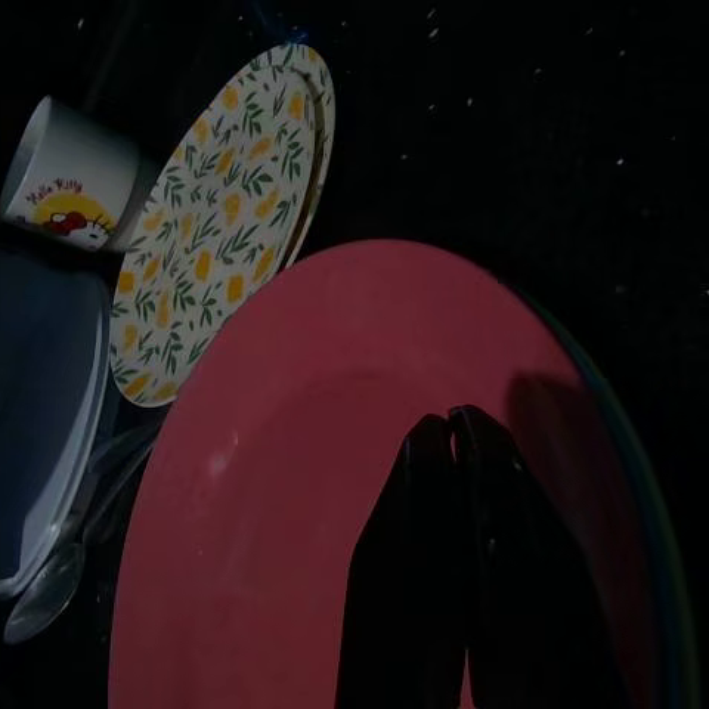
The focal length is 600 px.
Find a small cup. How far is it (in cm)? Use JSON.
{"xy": [73, 170], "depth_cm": 36.8}
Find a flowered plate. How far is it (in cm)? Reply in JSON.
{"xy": [223, 206], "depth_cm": 32.7}
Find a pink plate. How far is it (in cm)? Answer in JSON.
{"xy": [375, 336], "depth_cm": 17.3}
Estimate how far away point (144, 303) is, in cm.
36.1
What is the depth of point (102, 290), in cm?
40.5
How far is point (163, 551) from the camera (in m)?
0.223
